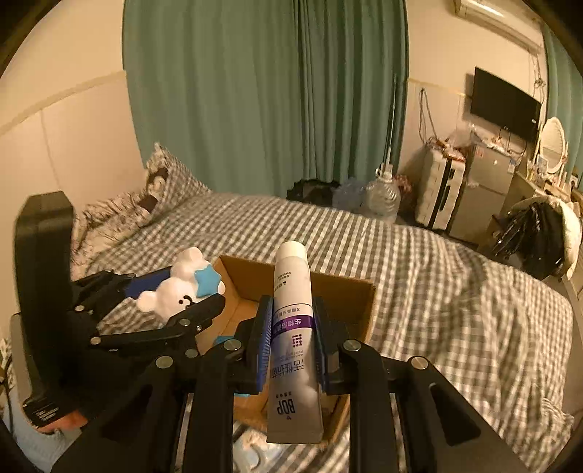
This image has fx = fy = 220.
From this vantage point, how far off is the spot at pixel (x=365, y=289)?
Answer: 25.5 cm
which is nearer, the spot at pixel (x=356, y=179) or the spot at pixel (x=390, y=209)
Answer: the spot at pixel (x=390, y=209)
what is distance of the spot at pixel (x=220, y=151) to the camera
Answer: 111.0 cm
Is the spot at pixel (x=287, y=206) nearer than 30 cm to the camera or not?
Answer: no
